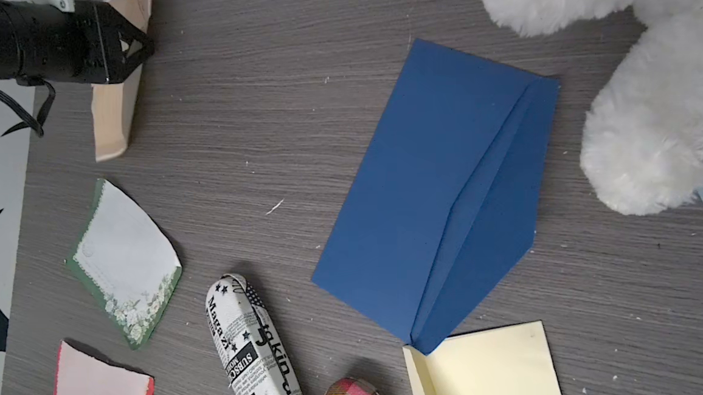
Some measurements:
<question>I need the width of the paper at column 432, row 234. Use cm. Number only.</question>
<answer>15.6</answer>
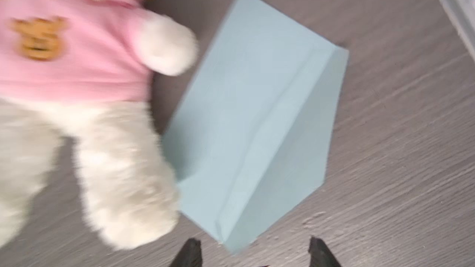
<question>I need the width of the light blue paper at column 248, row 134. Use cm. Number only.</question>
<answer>15.4</answer>
